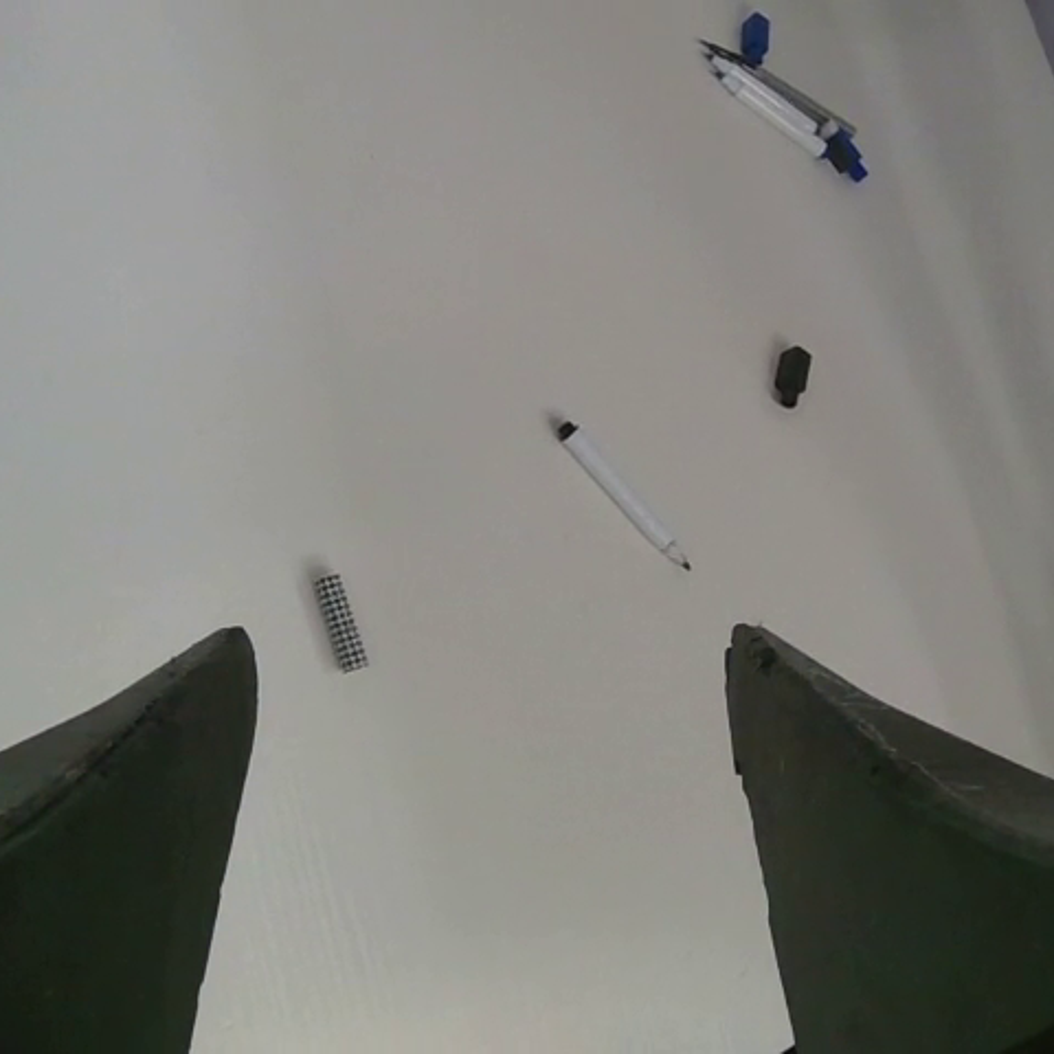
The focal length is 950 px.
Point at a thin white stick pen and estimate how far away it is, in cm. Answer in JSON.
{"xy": [569, 433], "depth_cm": 41.4}
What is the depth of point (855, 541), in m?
0.495
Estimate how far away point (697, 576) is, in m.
0.434
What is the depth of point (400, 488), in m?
0.370
